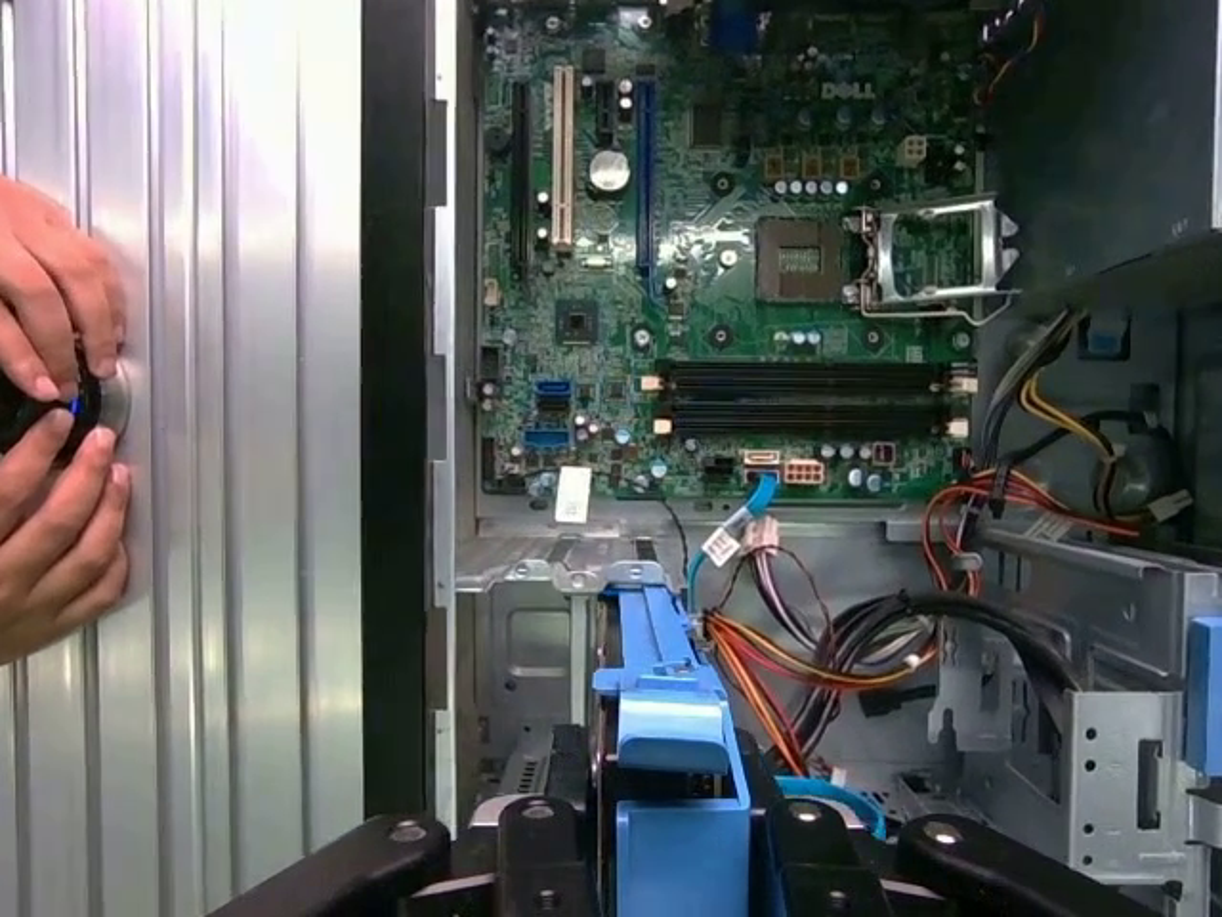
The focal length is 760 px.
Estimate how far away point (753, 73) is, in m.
0.37
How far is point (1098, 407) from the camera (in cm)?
38.1
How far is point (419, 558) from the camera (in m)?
0.22
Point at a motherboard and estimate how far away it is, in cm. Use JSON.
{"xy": [690, 163], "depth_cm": 37.3}
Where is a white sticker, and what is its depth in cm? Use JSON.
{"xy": [575, 478], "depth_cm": 32.1}
